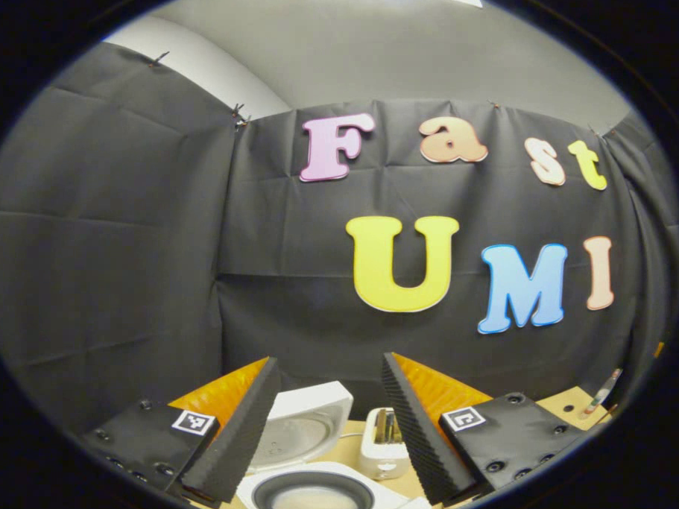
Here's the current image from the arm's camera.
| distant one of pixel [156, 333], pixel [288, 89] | Pixel [288, 89] |
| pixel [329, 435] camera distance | 0.297 meters |
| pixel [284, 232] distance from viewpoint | 0.813 meters |
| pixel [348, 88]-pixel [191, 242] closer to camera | Pixel [191, 242] |
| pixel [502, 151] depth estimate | 0.639 meters |
